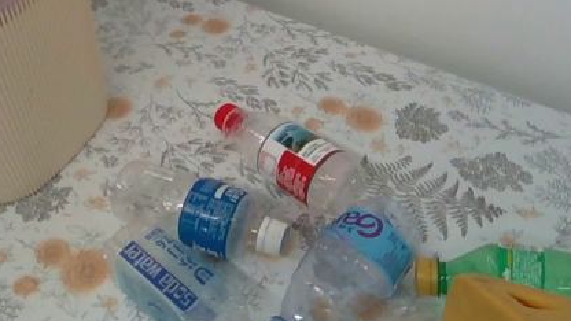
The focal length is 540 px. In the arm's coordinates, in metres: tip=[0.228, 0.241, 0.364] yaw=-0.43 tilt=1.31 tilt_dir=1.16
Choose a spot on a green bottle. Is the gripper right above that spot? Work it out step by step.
Green bottle: pixel (537, 270)
Where the gripper would land: below the image
Gap right in the image ~ 0.221 m
Gap up in the image ~ 0.172 m
Image right, in the arm's axes = (cos(yaw), sin(yaw)) = (cos(-0.43), sin(-0.43)) = (0.909, -0.417)
Image up, in the arm's axes = (-sin(yaw), cos(yaw)) = (0.417, 0.909)
Move = gap right * image right + gap up * image up = 0.221 * (0.909, -0.417) + 0.172 * (0.417, 0.909) = (0.273, 0.064) m
New position = tip + move = (0.228, 0.241) + (0.273, 0.064) = (0.501, 0.305) m
Length of the move = sqrt(0.273**2 + 0.064**2) = 0.280 m
Lined up (within 0.02 m)? 0.280 >= 0.02, so no
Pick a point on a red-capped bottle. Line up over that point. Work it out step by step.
Red-capped bottle: pixel (294, 158)
Where the gripper would land: below the image
Gap right in the image ~ 0.056 m
Gap up in the image ~ 0.295 m
Image right, in the arm's axes = (cos(yaw), sin(yaw)) = (cos(-0.43), sin(-0.43)) = (0.909, -0.417)
Image up, in the arm's axes = (-sin(yaw), cos(yaw)) = (0.417, 0.909)
Move = gap right * image right + gap up * image up = 0.056 * (0.909, -0.417) + 0.295 * (0.417, 0.909) = (0.174, 0.245) m
New position = tip + move = (0.228, 0.241) + (0.174, 0.245) = (0.402, 0.486) m
Length of the move = sqrt(0.174**2 + 0.245**2) = 0.301 m
Already lined up (within 0.02 m)? 0.301 >= 0.02, so no
